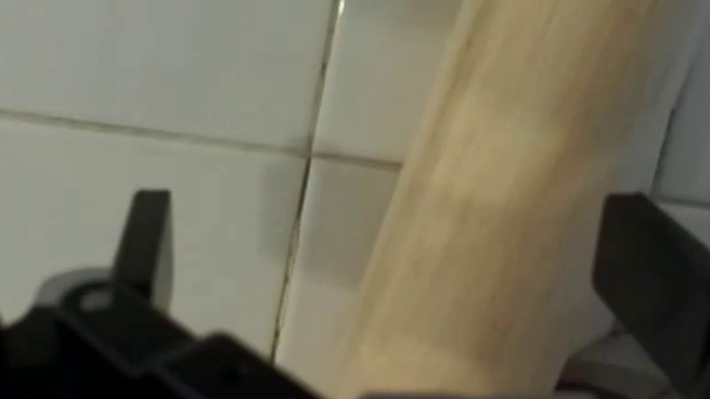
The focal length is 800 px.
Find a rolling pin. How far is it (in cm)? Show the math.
Location: (475, 312)
Opposite edges: (449, 41), (646, 107)
Size in the image = √((646 - 449)² + (107 - 41)²) = 208 px
Physical size ≈ 4.8 cm
Distance = focal length × physical size / size in the image = 800 × 4.8 / 208 = 18.5 cm
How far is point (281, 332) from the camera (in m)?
0.251
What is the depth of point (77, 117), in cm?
23.0
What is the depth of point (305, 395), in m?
0.089
